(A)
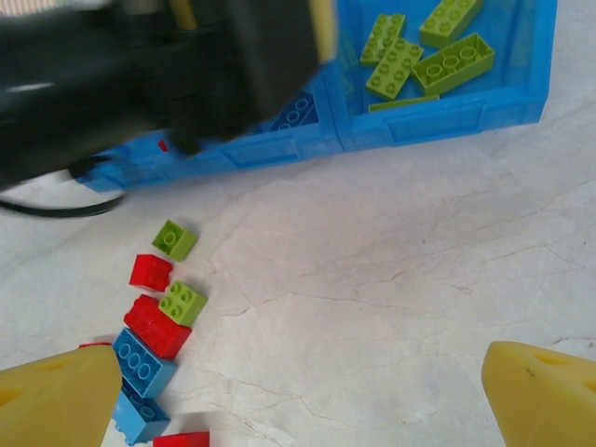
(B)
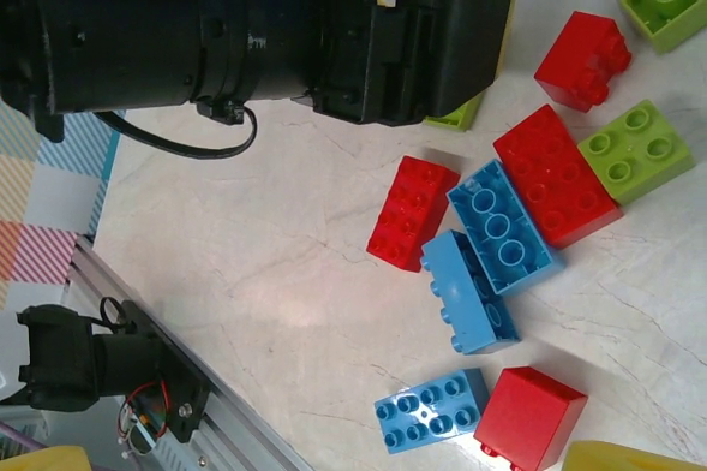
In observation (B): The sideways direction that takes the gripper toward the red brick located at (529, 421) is right.
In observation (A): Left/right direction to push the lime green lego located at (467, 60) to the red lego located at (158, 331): left.
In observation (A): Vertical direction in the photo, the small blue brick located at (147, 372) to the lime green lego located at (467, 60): up.
